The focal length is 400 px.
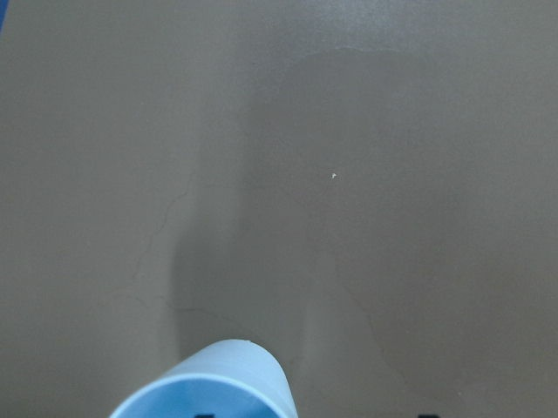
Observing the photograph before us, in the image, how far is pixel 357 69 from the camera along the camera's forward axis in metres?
0.227

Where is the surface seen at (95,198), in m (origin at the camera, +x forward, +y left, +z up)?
(0.230, 0.105, 0.005)

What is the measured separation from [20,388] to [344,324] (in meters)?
0.187

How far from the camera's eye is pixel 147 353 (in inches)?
8.86

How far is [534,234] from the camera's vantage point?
8.67 inches

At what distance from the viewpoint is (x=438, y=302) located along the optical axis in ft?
0.723

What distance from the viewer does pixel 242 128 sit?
228 mm

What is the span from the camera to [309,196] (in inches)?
8.87

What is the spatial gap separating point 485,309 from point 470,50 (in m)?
0.145

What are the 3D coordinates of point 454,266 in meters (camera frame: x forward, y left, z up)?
(0.221, -0.096, -0.032)

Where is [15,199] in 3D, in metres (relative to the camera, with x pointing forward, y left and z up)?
(0.232, 0.152, 0.004)

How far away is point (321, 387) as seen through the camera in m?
0.221

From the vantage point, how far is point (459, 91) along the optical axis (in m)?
0.224

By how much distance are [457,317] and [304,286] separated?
0.278 ft

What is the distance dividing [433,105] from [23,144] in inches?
9.27

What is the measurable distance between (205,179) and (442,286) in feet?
0.473

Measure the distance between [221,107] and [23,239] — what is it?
137 millimetres

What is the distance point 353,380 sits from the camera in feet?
0.722
